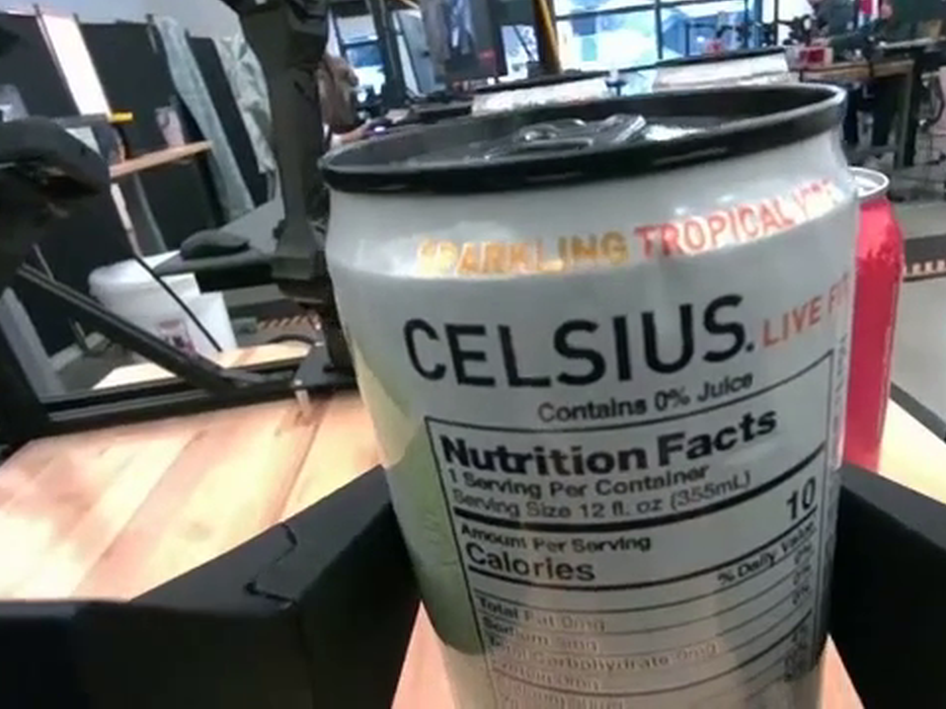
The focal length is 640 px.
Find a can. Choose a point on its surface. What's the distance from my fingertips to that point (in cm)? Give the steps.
Where the fingertips would meet: at (618, 467), depth ≈ 10.9 cm
Can: at (591, 253), depth ≈ 5.3 cm
Ahead = object depth − fingertip depth = 5.3 − 10.9 = -5.6 cm
Right of the fingertips ≈ -0.8 cm
Down from the fingertips ≈ -2.7 cm
Distance = √(ahead² + right² + down²) = √((-5.6)² + (-0.8)² + (-2.7)²) = 6.3 cm
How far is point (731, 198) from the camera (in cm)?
5.5
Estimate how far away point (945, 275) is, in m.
2.917
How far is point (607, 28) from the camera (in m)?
4.091
